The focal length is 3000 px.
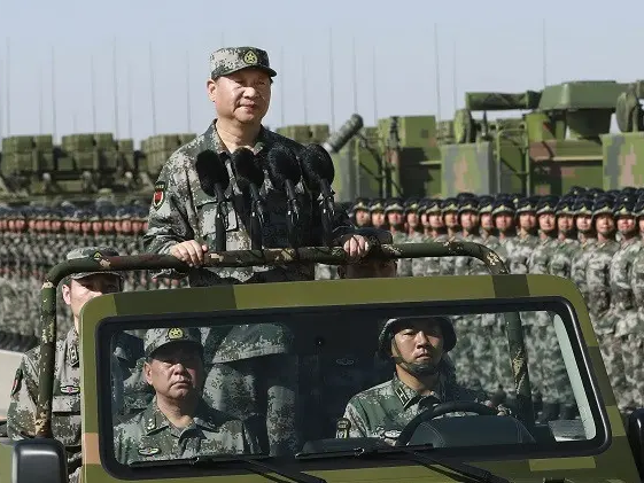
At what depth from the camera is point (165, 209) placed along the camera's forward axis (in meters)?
9.25

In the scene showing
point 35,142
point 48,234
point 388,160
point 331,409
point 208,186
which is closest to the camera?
point 331,409

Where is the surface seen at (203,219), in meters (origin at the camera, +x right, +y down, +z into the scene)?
(-0.36, -0.07, 9.23)

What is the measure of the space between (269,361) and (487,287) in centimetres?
61

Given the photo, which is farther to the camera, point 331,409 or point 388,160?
point 388,160

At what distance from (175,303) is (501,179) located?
3063 centimetres

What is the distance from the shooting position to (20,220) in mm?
36466

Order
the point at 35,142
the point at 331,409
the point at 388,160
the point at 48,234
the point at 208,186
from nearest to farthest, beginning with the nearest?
the point at 331,409
the point at 208,186
the point at 48,234
the point at 388,160
the point at 35,142

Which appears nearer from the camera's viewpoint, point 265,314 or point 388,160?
point 265,314

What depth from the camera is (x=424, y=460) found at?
281 inches

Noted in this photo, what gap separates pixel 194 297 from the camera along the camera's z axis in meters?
7.47

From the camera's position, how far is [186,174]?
927 centimetres

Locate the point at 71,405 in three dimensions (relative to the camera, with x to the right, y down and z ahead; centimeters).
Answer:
(-77, 50, 919)

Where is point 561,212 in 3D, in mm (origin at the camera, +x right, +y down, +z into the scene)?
(1752, -210, 21913)

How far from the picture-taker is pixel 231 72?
361 inches

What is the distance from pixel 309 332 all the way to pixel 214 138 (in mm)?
2080

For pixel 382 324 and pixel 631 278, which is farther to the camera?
pixel 631 278

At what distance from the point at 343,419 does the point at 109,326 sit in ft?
2.03

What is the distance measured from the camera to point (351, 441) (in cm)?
726

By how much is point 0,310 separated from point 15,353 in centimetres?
159

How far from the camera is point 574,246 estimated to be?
21.5 metres

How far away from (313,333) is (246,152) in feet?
4.99

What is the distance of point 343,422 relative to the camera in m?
7.35
